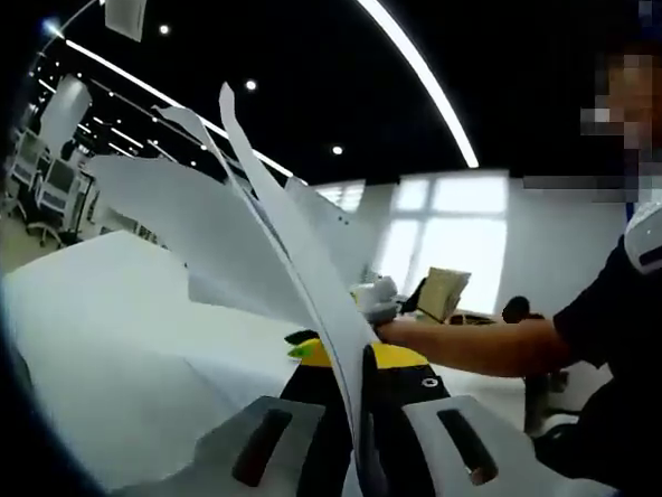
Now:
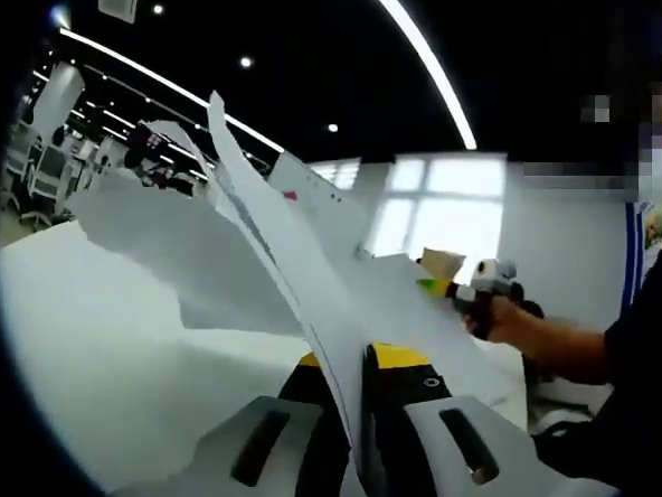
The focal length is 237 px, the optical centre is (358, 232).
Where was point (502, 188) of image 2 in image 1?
[505, 204]
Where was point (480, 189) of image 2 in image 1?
[483, 207]
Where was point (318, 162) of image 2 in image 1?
[323, 185]
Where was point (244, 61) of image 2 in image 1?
[249, 84]
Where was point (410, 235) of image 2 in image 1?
[417, 255]
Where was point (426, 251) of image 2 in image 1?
[432, 270]
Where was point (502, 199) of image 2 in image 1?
[505, 216]
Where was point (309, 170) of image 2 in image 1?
[315, 193]
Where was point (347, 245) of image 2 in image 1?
[354, 266]
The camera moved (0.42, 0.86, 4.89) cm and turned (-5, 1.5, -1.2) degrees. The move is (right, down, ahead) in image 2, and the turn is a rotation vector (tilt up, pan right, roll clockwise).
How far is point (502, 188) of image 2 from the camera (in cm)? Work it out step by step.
Match in image 1: (505, 204)
Lens distortion: too large to triangulate
Estimated depth ≈ 239.9 cm
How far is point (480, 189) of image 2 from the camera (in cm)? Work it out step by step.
Match in image 1: (483, 207)
Lens distortion: too large to triangulate
Estimated depth ≈ 258.4 cm
